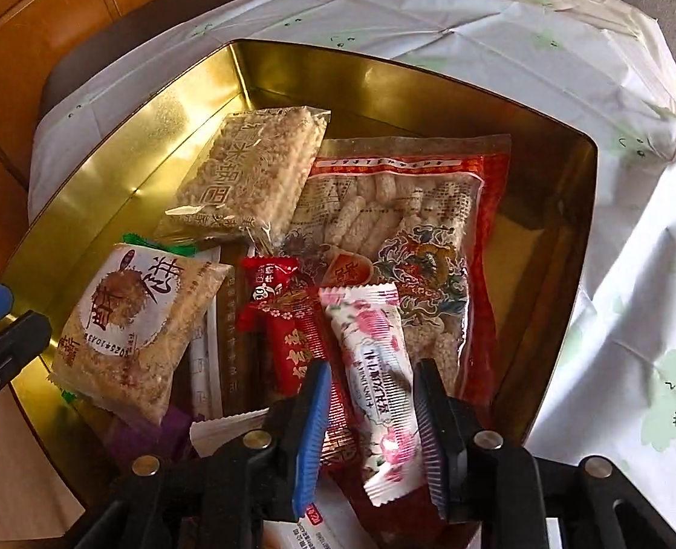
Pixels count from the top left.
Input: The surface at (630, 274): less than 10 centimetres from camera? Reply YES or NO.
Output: NO
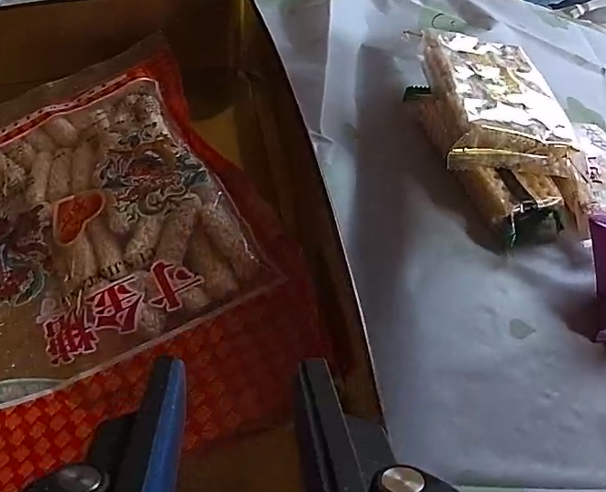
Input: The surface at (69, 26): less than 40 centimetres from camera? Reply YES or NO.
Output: YES
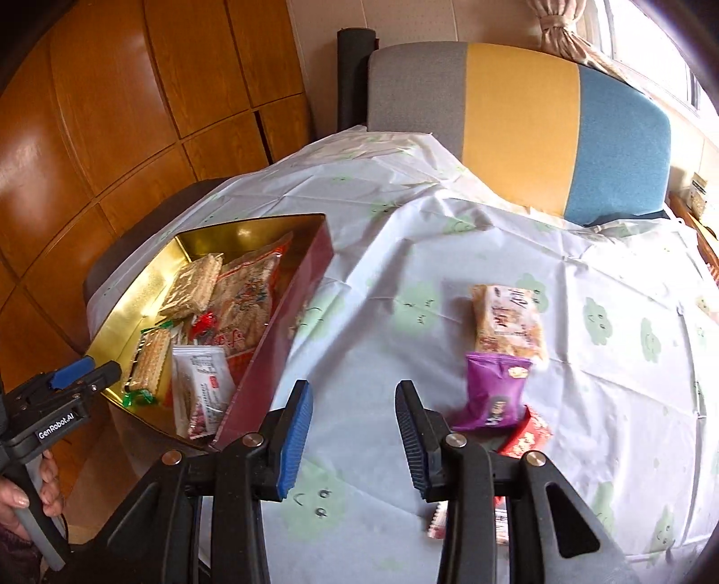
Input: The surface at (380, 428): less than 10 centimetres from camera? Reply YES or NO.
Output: NO
